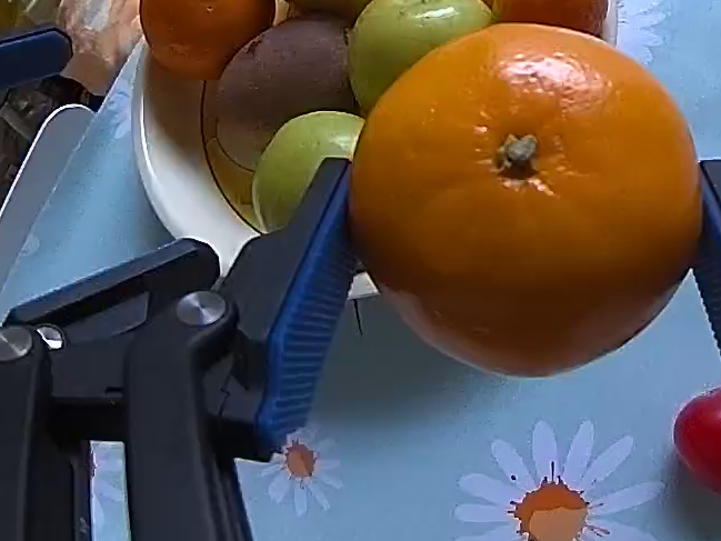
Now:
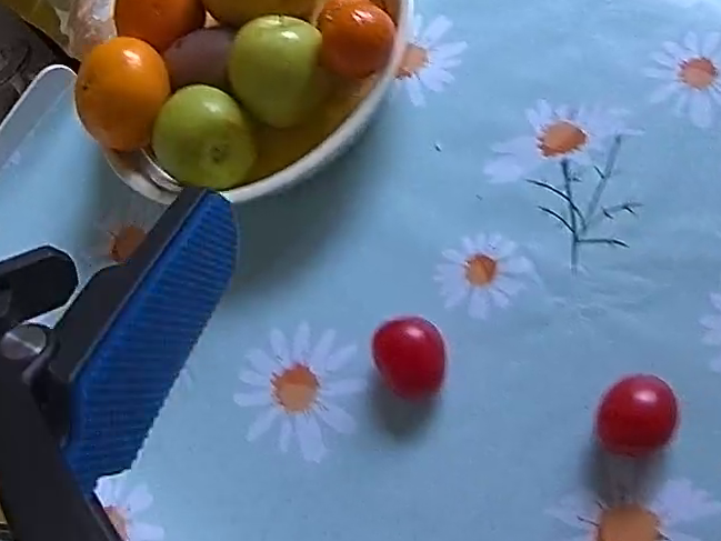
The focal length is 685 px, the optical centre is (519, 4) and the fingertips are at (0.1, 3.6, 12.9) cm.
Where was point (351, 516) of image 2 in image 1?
out of view
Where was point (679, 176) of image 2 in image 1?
out of view
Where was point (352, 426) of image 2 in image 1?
out of view
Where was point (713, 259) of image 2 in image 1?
out of view
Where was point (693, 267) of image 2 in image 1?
out of view
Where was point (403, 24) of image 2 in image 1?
out of view
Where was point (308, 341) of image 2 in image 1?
[555, 448]
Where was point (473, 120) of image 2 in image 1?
[707, 91]
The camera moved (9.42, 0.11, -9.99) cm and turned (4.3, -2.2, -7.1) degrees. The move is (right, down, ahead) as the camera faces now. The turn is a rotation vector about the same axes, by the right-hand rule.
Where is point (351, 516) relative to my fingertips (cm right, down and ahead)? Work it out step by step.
In image 1: out of view, so can't triangulate
Depth by eye: about 21.5 cm
Right of the camera: about -6.8 cm
Down from the camera: about 20.8 cm
Offset = (right, down, depth) - fingertips = (-6.8, 20.8, 21.5) - (0.1, 3.6, 12.9) = (-6.9, 17.2, 8.6) cm
Between the fingers? no
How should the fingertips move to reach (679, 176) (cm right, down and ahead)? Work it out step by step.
In image 1: out of view, so can't triangulate
Depth by eye: about 29.6 cm
Right of the camera: about 7.2 cm
Down from the camera: about 7.7 cm
Offset = (right, down, depth) - fingertips = (7.2, 7.7, 29.6) - (0.1, 3.6, 12.9) = (7.1, 4.1, 16.7) cm
Between the fingers? no
